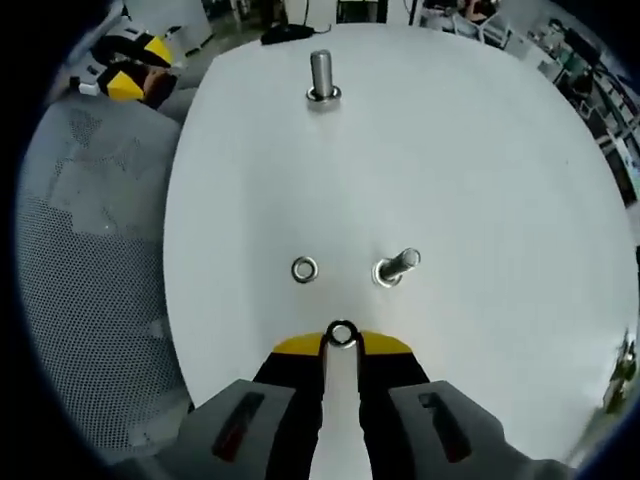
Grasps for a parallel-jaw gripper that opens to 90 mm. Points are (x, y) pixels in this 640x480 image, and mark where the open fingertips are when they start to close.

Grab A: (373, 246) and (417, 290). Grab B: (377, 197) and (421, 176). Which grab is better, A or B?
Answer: A

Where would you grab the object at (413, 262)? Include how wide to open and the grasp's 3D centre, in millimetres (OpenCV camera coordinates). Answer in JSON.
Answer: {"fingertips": [[361, 289], [425, 247]], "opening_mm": 46, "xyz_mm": [34, 16, 115]}

